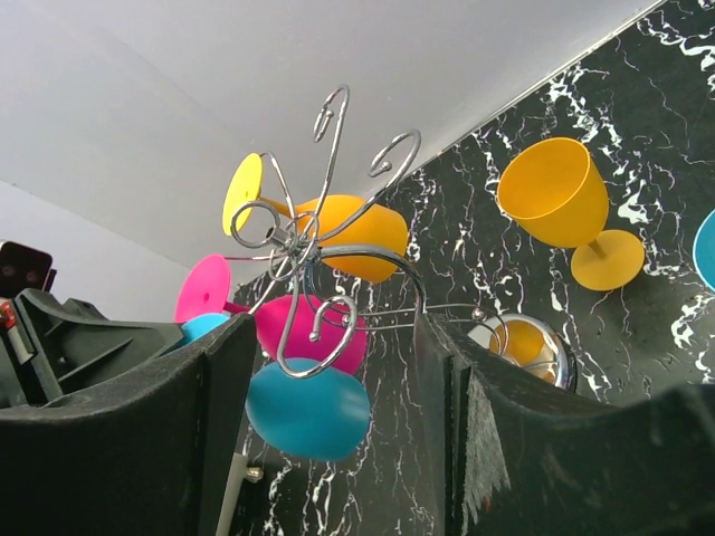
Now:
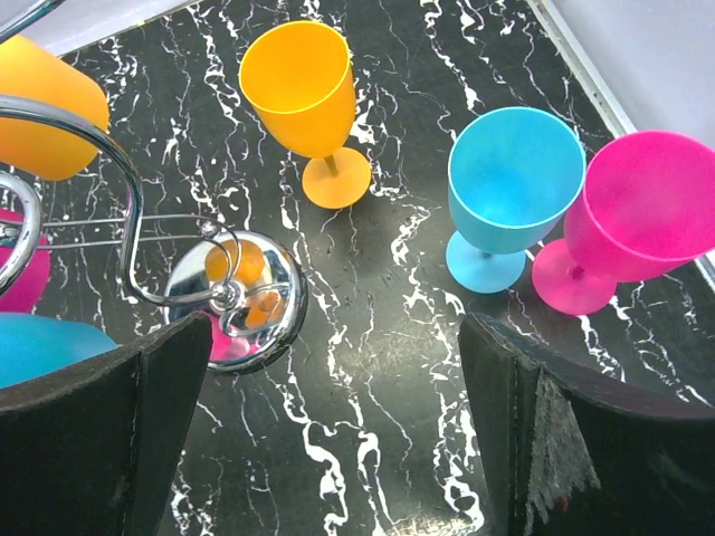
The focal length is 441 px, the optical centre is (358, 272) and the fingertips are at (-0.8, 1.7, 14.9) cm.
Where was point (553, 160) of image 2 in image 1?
out of view
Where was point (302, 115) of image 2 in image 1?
[551, 216]
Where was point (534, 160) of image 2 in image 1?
out of view
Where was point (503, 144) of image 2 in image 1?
out of view
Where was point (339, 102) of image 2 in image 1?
[584, 198]
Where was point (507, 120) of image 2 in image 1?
out of view
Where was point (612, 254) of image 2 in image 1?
out of view
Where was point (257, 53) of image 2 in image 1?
[510, 173]
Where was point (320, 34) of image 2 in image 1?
[563, 147]
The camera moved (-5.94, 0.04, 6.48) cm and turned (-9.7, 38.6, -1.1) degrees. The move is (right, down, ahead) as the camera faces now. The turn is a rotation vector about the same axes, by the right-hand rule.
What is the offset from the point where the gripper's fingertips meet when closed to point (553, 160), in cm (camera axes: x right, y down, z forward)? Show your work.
Same point in image 1: out of view, so can't triangulate
Depth ~ 29.1 cm
Right of the camera ~ 13.0 cm
Down from the camera ~ -7.5 cm
Offset = (right, down, depth) - fingertips = (13.0, -7.5, 29.1) - (-0.8, 1.7, 14.9) = (13.8, -9.2, 14.2) cm
Between the fingers? no
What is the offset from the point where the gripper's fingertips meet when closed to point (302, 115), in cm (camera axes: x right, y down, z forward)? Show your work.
Same point in image 1: (551, 216)
Lens distortion: small
Without the rotation = (551, 216) rotated by (9.7, -38.6, 1.1) degrees = (242, 141)
Shift in x = 242 - 302 = -60 px
Pixels from centre = 242 - 358 = -116 px
Depth = (focal length * move right - pixels from centre * move ahead) / shift = (441 * (-5.94) - (-116) * 6.48) / (-60) = (-2619.54 - (-751.68)) / (-60) = -1867.86 / (-60) = 31.1 cm
Right of the camera = (x - centre x) * depth / focal length = (302 - 358) * 31.1 / 441 = -3.9 cm
Down from the camera = (y - centre y) * depth / focal length = (115 - 272) * 31.1 / 441 = -11.1 cm
Offset = (right, down, depth) - fingertips = (-3.9, -11.1, 31.1) - (-0.8, 1.7, 14.9) = (-3.1, -12.8, 16.2) cm
Between the fingers? no
